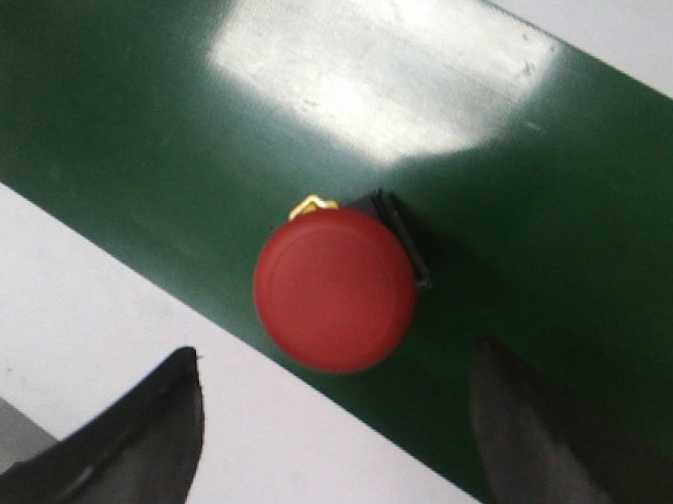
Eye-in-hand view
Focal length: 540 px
In this image, the depth of point (15, 496) is roughly 2.6 inches.
Going straight from point (556, 120) to point (608, 71) covers 0.8 inches.
Looking through the camera, point (556, 120) is about 7.0 inches away.
Along the camera's viewing axis, point (531, 98) is 7.0 inches out.
Looking through the camera, point (104, 198) is about 8.4 inches away.
